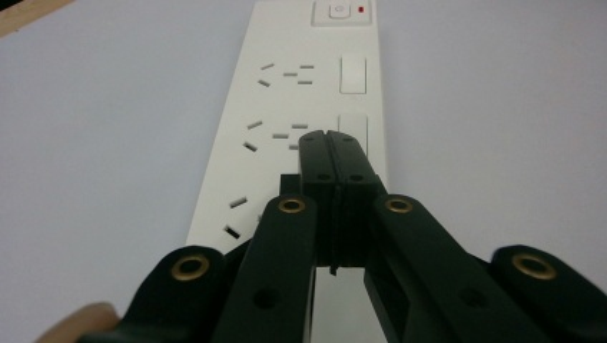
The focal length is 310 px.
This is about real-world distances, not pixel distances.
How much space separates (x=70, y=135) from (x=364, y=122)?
0.640ft

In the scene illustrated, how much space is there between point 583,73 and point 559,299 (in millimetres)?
209

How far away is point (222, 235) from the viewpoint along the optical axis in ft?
0.45

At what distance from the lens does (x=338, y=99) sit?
0.561ft

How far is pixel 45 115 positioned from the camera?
0.22m

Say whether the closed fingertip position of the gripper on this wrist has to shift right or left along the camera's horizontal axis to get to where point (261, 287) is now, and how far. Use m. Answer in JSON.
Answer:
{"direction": "left", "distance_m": 0.017}

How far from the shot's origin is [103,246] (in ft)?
0.53

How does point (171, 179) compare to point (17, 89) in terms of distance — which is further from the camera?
point (17, 89)

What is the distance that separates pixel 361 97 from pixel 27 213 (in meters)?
0.20

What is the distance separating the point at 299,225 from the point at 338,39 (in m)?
0.16

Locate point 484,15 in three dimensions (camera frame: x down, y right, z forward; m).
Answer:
(-0.118, 0.136, 0.231)

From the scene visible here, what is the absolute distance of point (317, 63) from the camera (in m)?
0.19

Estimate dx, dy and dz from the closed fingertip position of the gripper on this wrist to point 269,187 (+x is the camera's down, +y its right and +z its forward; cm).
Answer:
(0.6, -2.6, 3.5)

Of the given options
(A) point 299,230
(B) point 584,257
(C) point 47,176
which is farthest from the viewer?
(C) point 47,176

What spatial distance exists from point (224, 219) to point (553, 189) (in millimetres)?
165

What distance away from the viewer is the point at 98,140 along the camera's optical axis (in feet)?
0.67

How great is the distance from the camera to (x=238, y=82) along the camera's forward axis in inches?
7.31

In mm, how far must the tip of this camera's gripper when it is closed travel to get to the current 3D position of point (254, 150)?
61

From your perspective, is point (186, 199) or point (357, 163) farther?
point (186, 199)

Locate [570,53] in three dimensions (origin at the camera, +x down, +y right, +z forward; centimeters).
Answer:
(-7.8, 17.5, 20.3)

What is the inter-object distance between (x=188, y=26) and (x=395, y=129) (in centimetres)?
19.7

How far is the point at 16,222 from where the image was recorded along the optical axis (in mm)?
176

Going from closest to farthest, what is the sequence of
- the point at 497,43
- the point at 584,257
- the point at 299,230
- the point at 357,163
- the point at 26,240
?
the point at 299,230
the point at 357,163
the point at 584,257
the point at 26,240
the point at 497,43

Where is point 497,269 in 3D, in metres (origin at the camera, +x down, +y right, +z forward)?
(0.019, 0.038, 0.061)

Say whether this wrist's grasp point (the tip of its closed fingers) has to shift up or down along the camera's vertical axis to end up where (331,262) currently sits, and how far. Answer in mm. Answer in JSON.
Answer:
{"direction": "down", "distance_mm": 25}

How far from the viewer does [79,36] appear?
0.27 metres
